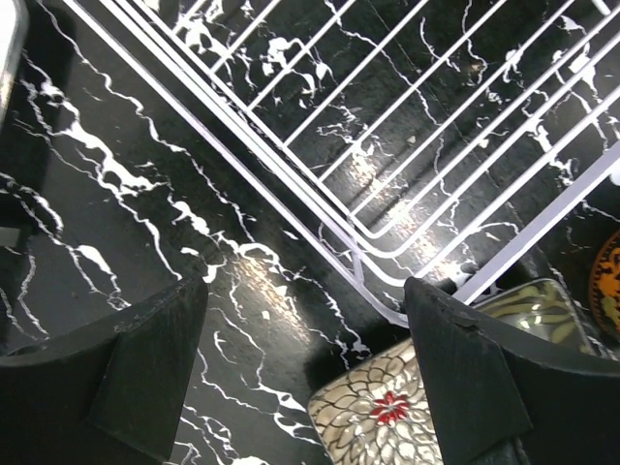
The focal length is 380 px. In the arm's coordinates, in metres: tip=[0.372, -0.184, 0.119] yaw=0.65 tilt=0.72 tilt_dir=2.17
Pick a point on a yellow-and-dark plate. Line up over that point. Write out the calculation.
Yellow-and-dark plate: pixel (604, 299)
Going straight down, the gripper lands at: (301, 241)
Gap right in the image ~ 0.209 m
Gap up in the image ~ -0.038 m
Image right, in the arm's axes = (cos(yaw), sin(yaw)) = (cos(0.65), sin(0.65)) = (0.796, 0.605)
Image up, in the arm's axes = (-sin(yaw), cos(yaw)) = (-0.605, 0.796)
Move = gap right * image right + gap up * image up = 0.209 * (0.796, 0.605) + (-0.038) * (-0.605, 0.796) = (0.189, 0.096) m
New position = tip + move = (0.372, -0.184) + (0.189, 0.096) = (0.561, -0.088) m
Length of the move = sqrt(0.189**2 + 0.096**2) = 0.212 m
Already lined up (within 0.02 m)? 0.212 >= 0.02, so no
